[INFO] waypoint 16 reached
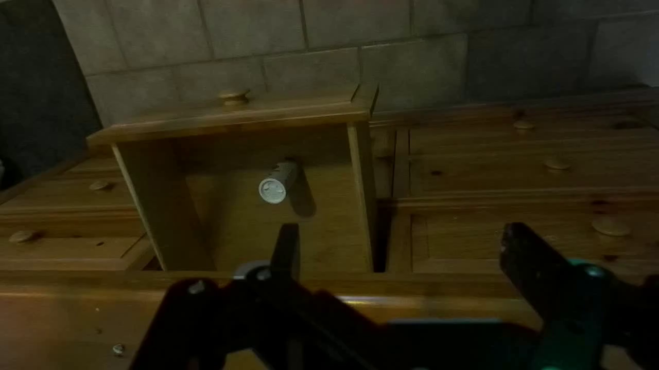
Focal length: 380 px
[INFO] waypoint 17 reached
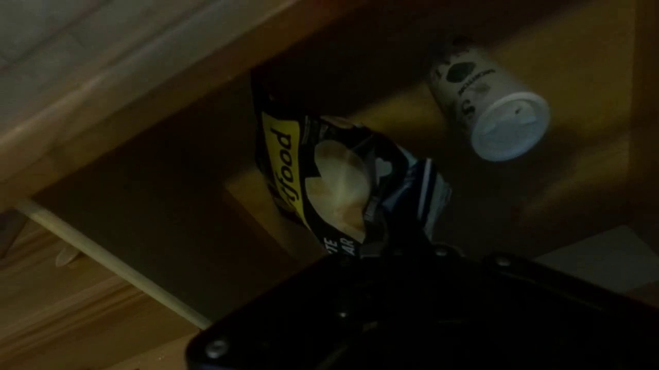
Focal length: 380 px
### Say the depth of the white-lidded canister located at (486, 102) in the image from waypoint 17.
about 19.0 cm

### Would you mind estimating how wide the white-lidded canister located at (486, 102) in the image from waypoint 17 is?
about 3.9 cm

